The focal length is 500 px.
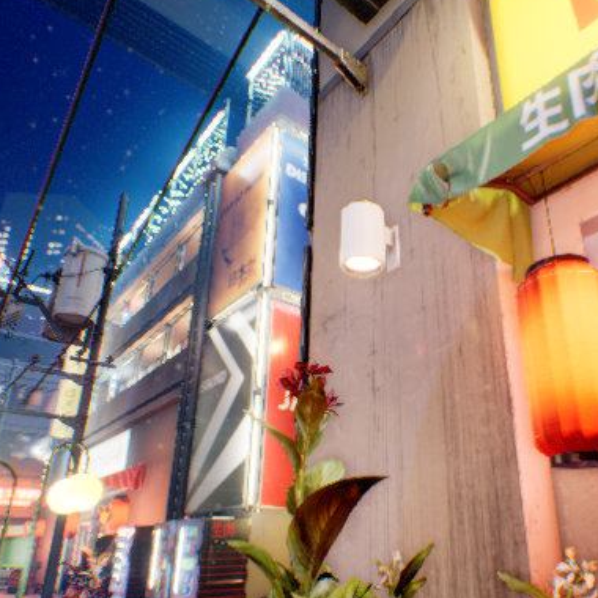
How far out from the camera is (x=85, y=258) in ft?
38.9

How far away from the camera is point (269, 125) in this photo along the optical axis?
45.9ft

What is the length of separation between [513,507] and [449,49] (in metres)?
3.14

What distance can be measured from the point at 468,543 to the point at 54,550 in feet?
34.0

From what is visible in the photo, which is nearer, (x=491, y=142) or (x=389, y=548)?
(x=491, y=142)

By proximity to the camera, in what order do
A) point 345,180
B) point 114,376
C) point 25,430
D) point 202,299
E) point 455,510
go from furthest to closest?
point 25,430 → point 114,376 → point 202,299 → point 345,180 → point 455,510

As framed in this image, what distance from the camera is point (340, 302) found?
3914 millimetres

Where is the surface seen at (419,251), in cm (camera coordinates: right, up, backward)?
(81, 31, -331)

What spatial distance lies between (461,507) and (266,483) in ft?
25.1

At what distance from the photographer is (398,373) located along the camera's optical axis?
10.2 ft

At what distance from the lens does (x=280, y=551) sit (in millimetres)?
9209

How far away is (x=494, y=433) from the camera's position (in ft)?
7.81

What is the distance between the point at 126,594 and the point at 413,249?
35.8 feet

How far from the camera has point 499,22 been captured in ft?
11.5

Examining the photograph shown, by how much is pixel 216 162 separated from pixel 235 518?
10011mm

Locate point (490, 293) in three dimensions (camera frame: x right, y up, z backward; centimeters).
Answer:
(107, 3, -269)

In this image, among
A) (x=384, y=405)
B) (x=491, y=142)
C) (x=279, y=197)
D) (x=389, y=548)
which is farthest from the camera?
(x=279, y=197)

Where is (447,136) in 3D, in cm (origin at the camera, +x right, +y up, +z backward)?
(102, 108, -341)

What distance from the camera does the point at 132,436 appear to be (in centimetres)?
1732

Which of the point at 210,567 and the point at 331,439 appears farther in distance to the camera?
the point at 210,567

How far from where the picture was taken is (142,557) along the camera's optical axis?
36.9ft

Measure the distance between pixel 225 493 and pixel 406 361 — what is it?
7878 millimetres

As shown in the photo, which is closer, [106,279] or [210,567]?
[210,567]
